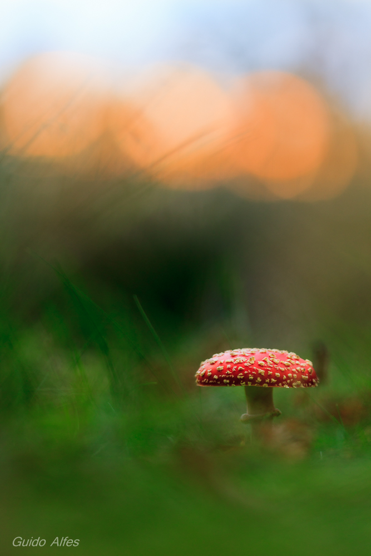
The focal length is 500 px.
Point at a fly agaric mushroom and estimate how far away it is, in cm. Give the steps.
Position in the image: (257, 376)
Edge pixels: (196, 373), (318, 380)
Size in pixels = sqrt((318 - 196)**2 + (380 - 373)**2) = 122 px
True size ~ 10.0 cm
Depth = focal length * true size / size in pixels = 500 * 10.0 / 122 = 41.0 cm
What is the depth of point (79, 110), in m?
0.314
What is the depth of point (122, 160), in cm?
31.8
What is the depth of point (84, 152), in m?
0.312
